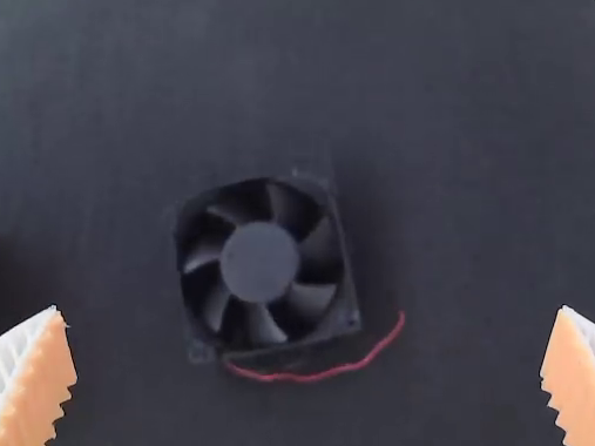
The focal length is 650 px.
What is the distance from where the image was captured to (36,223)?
39.5cm

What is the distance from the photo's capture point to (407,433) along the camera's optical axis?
13.49 inches

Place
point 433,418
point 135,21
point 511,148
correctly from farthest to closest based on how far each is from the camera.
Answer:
point 135,21 → point 511,148 → point 433,418

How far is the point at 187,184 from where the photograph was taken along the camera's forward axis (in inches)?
15.48

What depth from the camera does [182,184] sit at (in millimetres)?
394

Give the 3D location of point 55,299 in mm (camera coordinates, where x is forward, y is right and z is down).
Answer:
(380, -152, 48)

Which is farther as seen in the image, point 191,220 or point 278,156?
point 278,156

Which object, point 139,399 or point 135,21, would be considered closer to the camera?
point 139,399

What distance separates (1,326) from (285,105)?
0.773ft

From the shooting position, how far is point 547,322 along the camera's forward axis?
1.156ft

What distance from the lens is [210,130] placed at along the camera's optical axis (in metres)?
0.40

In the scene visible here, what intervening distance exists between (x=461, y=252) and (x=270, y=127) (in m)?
0.14

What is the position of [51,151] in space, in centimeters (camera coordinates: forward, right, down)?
(40.9, -16.7, -4.8)

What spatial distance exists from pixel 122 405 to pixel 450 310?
0.20 meters

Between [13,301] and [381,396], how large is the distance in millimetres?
239

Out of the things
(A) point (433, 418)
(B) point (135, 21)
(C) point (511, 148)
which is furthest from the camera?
(B) point (135, 21)

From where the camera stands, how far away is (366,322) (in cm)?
36.2

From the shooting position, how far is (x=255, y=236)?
0.34 meters

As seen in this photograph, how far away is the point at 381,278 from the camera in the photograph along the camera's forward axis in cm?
36.8

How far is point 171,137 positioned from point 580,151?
263 mm

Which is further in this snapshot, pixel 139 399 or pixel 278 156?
pixel 278 156

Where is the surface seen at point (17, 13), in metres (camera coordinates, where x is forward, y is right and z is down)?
(0.447, -0.225, -0.169)

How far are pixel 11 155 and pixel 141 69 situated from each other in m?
0.11
